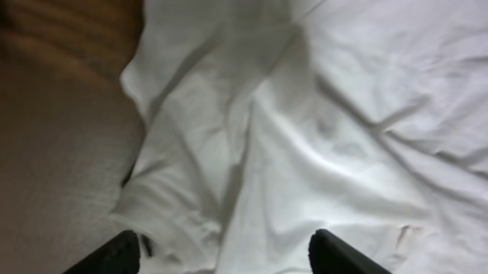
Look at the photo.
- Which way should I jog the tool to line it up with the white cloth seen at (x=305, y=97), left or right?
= right
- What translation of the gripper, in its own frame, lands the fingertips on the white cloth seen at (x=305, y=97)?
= 5.6 cm to the right; 2.1 cm up; 11.6 cm forward
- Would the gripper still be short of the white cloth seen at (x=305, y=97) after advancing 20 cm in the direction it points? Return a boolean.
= False
